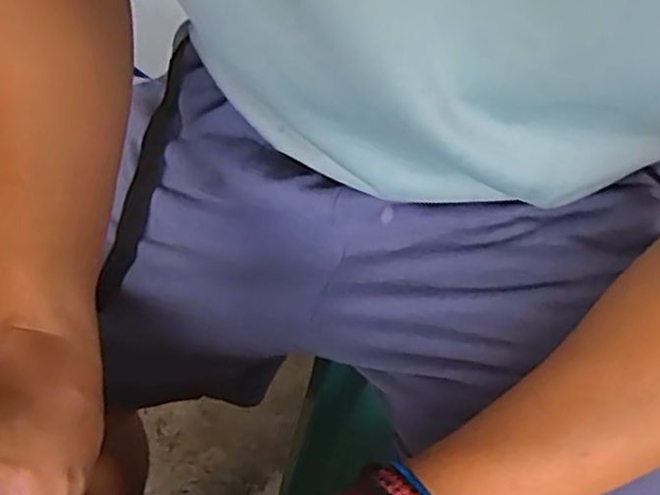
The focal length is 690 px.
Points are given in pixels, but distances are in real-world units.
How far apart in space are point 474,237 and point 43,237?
232mm

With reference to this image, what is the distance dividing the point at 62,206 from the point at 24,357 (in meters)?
0.082

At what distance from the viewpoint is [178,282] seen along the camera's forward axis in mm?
509

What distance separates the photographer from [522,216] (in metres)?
0.397

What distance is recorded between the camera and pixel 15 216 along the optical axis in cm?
33.2

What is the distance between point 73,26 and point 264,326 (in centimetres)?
20.6

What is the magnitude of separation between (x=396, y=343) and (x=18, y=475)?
0.216 meters

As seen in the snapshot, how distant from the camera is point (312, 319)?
44.6 cm

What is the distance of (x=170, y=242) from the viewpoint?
1.720 ft

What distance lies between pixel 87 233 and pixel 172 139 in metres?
0.165

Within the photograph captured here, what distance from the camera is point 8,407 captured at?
11.19 inches

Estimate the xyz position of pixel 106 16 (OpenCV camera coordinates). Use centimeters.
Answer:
(-12.1, -12.0, 39.2)

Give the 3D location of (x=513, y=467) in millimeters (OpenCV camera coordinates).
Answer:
(79, 97, 290)

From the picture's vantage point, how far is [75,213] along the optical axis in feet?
1.157

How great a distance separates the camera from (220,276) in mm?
490

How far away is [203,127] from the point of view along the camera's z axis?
18.81 inches

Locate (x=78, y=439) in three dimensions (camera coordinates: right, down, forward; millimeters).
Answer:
(-114, 88, 298)
